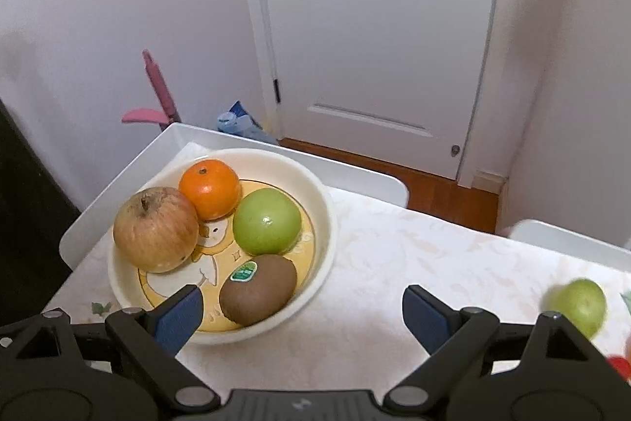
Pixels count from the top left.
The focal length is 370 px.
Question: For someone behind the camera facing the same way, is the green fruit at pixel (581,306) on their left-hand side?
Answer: no

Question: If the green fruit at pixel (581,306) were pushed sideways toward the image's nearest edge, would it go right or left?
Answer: right

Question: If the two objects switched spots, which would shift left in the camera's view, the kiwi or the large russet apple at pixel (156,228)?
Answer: the kiwi

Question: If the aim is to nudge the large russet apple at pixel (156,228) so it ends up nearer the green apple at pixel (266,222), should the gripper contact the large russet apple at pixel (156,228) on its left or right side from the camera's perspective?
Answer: left

